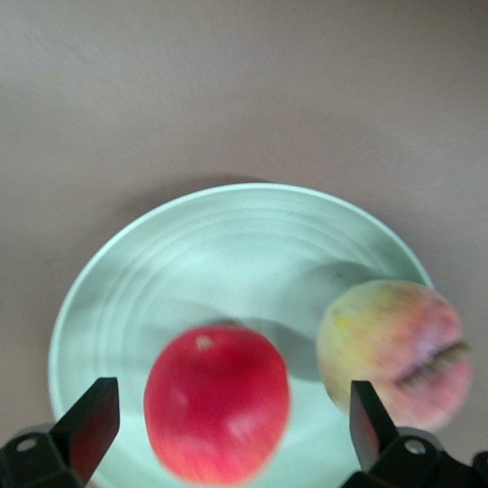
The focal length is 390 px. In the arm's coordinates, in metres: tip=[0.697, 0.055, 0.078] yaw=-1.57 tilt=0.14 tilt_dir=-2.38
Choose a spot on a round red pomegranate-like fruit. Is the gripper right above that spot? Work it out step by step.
Round red pomegranate-like fruit: at (218, 403)
Spot straight below the gripper: (237, 380)
Gap right in the picture ≈ -0.008 m
Gap up in the picture ≈ -0.007 m
Picture right, in the arm's axes = (cos(yaw), sin(yaw)) = (cos(-1.57), sin(-1.57)) = (0.001, -1.000)
Picture up, in the arm's axes = (-sin(yaw), cos(yaw)) = (1.000, 0.001)
Move = gap right × picture right + gap up × picture up = -0.008 × (0.001, -1.000) + (-0.007) × (1.000, 0.001) = (-0.007, 0.008) m
Goal = tip + move = (0.697, 0.055) + (-0.007, 0.008) = (0.690, 0.063) m
Length of the move = √((-0.007)² + 0.008²) = 0.011 m
Lined up (within 0.02 m)? 0.011 < 0.02, so yes
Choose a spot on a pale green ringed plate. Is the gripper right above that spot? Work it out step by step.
Pale green ringed plate: at (190, 244)
Spot straight below the gripper: (237, 380)
Gap right in the picture ≈ -0.021 m
Gap up in the picture ≈ 0.047 m
Picture right, in the arm's axes = (cos(yaw), sin(yaw)) = (cos(-1.57), sin(-1.57)) = (0.001, -1.000)
Picture up, in the arm's axes = (-sin(yaw), cos(yaw)) = (1.000, 0.001)
Move = gap right × picture right + gap up × picture up = -0.021 × (0.001, -1.000) + 0.047 × (1.000, 0.001) = (0.047, 0.021) m
Goal = tip + move = (0.697, 0.055) + (0.047, 0.021) = (0.744, 0.076) m
Length of the move = √(0.047² + 0.021²) = 0.051 m
Lined up (within 0.02 m)? 0.051 ≥ 0.02, so no
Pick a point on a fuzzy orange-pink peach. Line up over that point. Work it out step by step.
Fuzzy orange-pink peach: at (395, 351)
Spot straight below the gripper: (237, 380)
Gap right in the picture ≈ 0.075 m
Gap up in the picture ≈ 0.004 m
Picture right, in the arm's axes = (cos(yaw), sin(yaw)) = (cos(-1.57), sin(-1.57)) = (0.001, -1.000)
Picture up, in the arm's axes = (-sin(yaw), cos(yaw)) = (1.000, 0.001)
Move = gap right × picture right + gap up × picture up = 0.075 × (0.001, -1.000) + 0.004 × (1.000, 0.001) = (0.004, -0.075) m
Goal = tip + move = (0.697, 0.055) + (0.004, -0.075) = (0.701, -0.020) m
Length of the move = √(0.004² + (-0.075)²) = 0.075 m
Lined up before the move (within 0.02 m)? 0.075 ≥ 0.02, so no
